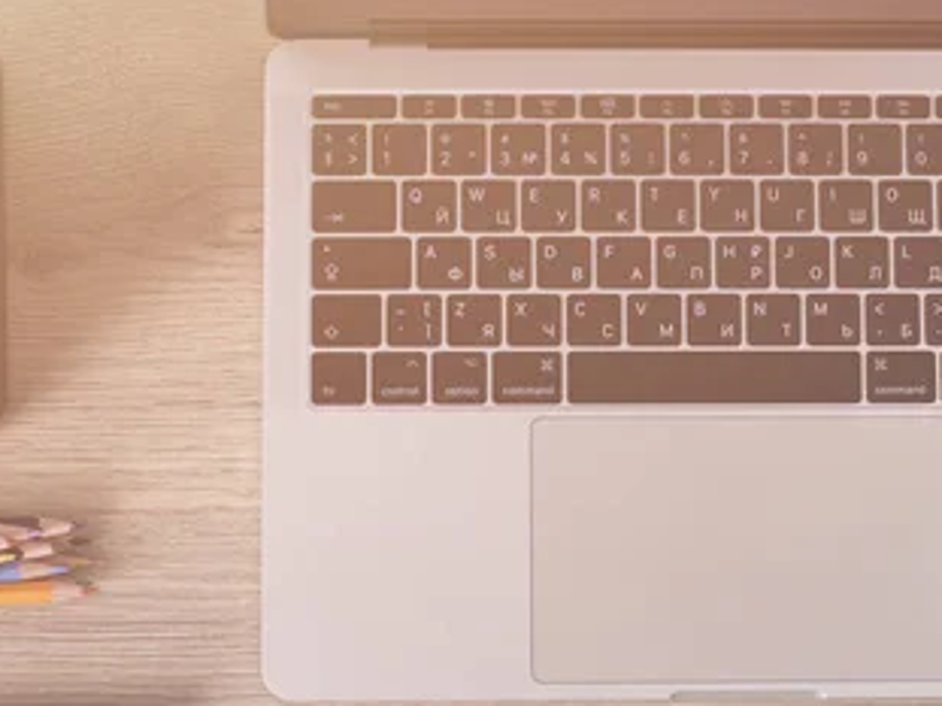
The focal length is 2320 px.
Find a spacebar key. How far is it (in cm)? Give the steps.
Location: (713, 377)
Edges: (567, 380), (858, 377)
Size in pixels = sqrt((858 - 567)^2 + (380 - 377)^2) = 291 px
Real size ≈ 9.2 cm
Depth = focal length * real size / size in pixels = 2320 * 9.2 / 291 = 73.3 cm
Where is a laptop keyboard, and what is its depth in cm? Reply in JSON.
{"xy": [740, 246], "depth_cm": 73.2}
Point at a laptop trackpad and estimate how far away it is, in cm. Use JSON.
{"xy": [746, 549], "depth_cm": 72.8}
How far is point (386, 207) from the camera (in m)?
0.730
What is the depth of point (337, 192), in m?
0.729
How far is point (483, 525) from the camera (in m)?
0.727
